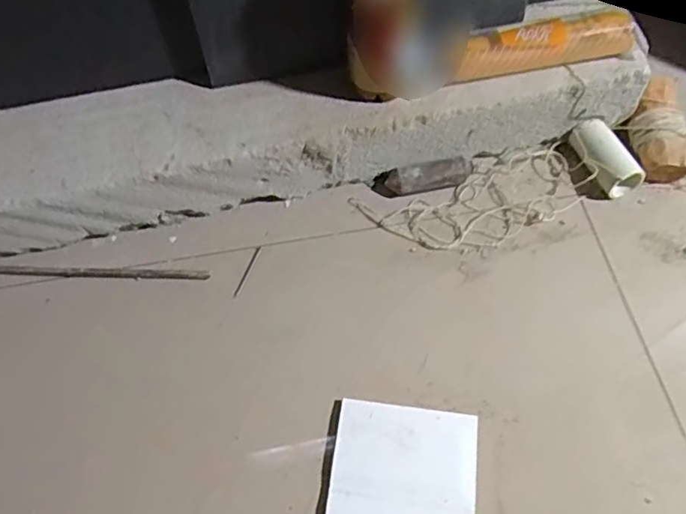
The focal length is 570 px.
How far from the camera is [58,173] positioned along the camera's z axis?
43.7 centimetres

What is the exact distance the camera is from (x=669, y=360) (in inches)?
16.69

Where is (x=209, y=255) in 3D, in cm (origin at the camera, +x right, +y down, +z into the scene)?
(-11.5, -0.1, 48.5)

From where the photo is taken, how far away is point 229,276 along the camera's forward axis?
474 mm

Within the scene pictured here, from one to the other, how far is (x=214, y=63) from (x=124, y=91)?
0.085 metres

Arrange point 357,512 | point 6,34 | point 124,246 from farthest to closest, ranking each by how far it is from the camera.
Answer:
point 124,246
point 6,34
point 357,512

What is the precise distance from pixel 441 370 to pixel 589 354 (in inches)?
4.36

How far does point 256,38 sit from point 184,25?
0.056m

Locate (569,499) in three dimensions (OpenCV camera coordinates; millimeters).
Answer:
(153, 164, 387)

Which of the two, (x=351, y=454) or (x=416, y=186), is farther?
(x=416, y=186)

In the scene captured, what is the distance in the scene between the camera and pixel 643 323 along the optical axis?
0.440 m

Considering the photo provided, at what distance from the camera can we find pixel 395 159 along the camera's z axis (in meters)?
0.492

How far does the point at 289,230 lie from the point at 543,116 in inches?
9.27

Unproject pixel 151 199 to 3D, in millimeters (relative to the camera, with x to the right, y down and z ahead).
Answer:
(-157, -47, 461)

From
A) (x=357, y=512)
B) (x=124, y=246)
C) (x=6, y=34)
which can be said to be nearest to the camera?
(x=357, y=512)

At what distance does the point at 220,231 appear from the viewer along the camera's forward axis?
1.629ft

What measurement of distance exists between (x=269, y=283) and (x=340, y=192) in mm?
105

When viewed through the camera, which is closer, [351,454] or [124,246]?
[351,454]

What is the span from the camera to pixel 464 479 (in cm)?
38.5

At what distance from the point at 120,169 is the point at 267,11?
16.7 cm

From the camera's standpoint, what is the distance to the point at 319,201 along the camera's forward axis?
50.9 centimetres

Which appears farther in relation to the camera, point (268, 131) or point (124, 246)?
point (124, 246)

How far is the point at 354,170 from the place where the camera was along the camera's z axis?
19.37 inches
